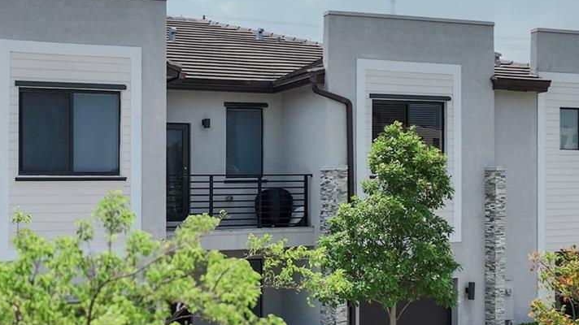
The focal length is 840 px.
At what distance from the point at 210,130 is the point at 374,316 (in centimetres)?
517

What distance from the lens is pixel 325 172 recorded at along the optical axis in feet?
55.2

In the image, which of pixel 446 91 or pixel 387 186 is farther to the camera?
pixel 446 91

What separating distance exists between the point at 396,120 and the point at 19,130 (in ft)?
24.8

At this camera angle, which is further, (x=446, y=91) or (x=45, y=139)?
(x=446, y=91)

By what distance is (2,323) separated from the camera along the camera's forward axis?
6173mm

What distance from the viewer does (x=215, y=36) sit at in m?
20.8

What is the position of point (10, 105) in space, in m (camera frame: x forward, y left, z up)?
(13.99, 4.75, 0.98)

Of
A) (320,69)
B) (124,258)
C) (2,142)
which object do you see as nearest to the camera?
(124,258)

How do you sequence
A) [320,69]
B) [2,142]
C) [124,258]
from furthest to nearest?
[320,69]
[2,142]
[124,258]

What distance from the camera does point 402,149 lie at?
48.2ft

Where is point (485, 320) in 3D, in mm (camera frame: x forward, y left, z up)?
(18438, -4197, -3407)

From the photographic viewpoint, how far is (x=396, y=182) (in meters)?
14.7

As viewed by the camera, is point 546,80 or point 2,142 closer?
point 2,142

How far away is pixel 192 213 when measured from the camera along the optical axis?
17112 millimetres

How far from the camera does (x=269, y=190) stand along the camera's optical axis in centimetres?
1788

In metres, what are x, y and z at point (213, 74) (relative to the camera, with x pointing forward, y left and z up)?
(17.53, 1.60, 1.84)

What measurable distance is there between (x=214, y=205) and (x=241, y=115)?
2.08m

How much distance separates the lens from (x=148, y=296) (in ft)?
21.6

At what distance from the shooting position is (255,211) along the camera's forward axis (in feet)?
58.6

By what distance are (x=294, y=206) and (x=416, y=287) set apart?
401 centimetres

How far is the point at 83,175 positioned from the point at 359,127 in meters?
5.77

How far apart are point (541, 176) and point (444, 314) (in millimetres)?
4155
